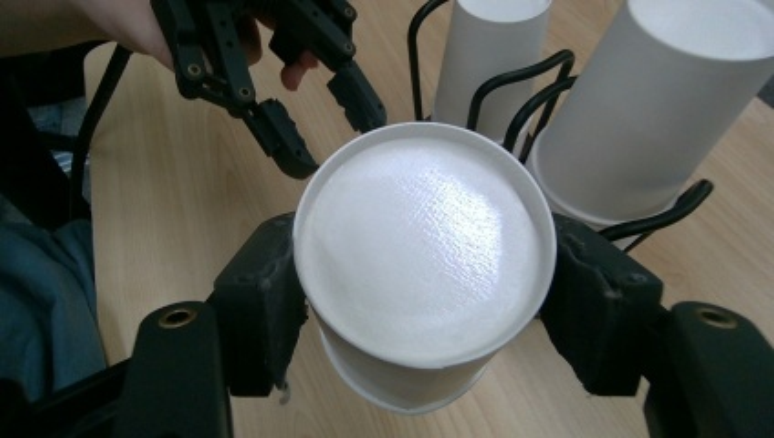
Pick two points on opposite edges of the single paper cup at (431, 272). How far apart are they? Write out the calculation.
Actual size ≈ 5.3 cm
Edges: (319, 170), (508, 342)
Apparent size = √((508 - 319)² + (342 - 170)²) = 256 px
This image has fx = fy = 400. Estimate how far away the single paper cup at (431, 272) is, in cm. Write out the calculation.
Distance from the camera = focal length × actual size / apparent size = 400 × 5.3 / 256 = 8.3 cm
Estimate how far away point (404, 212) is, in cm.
8.8
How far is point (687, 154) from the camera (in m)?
0.16
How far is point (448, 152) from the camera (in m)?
0.09
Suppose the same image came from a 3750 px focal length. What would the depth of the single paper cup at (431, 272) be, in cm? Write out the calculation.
Distance from the camera = focal length × actual size / apparent size = 3750 × 5.3 / 256 = 77.6 cm
